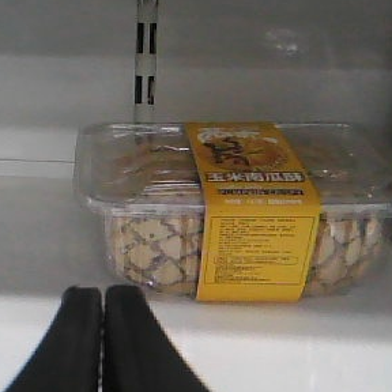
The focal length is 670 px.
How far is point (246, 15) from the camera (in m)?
0.589
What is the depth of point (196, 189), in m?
0.446
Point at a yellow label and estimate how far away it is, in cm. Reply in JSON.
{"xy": [244, 208], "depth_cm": 42.7}
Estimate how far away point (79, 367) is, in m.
0.088
